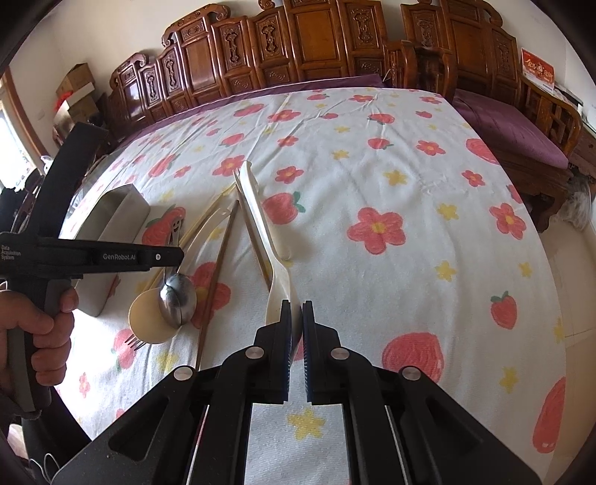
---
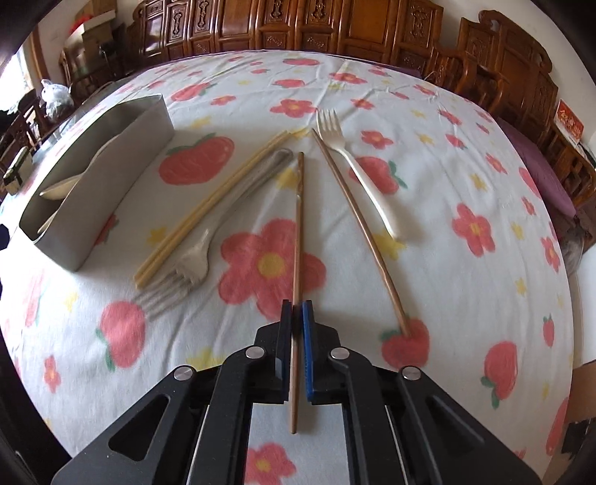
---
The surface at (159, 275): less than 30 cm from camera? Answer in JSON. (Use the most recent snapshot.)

{"value": true}

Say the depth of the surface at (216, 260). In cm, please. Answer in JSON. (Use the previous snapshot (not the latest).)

{"value_cm": 22.1}

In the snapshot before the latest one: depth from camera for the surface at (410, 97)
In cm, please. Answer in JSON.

{"value_cm": 39.2}

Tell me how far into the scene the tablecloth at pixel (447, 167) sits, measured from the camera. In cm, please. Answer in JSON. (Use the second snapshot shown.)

{"value_cm": 20.1}

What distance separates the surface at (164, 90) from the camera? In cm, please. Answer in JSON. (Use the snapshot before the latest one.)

{"value_cm": 107.5}

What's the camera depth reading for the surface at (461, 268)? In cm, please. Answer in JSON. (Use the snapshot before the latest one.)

{"value_cm": 16.5}

